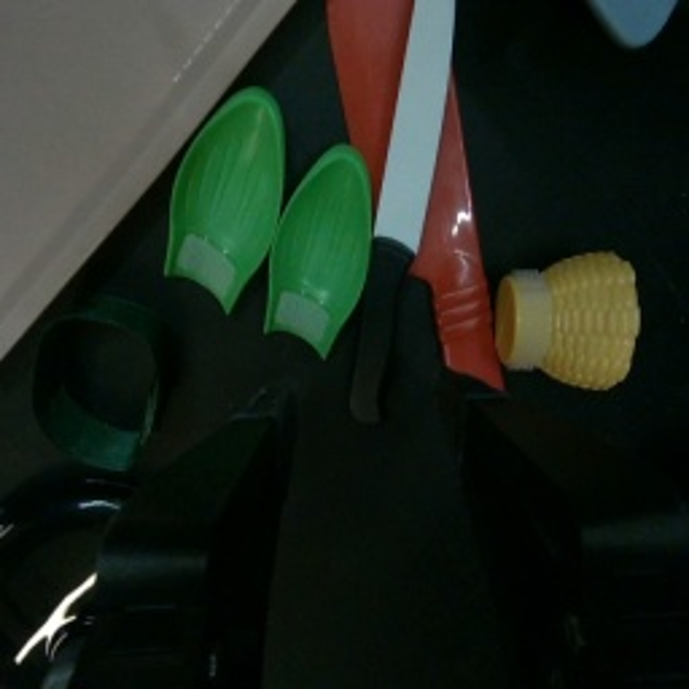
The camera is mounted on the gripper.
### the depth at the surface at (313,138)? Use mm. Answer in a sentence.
The range from the camera to the surface at (313,138) is 146mm.

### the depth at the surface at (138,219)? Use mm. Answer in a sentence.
The range from the camera to the surface at (138,219) is 145mm.

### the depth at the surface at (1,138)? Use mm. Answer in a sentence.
The range from the camera to the surface at (1,138) is 137mm.

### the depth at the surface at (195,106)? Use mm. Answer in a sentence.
The range from the camera to the surface at (195,106) is 138mm.

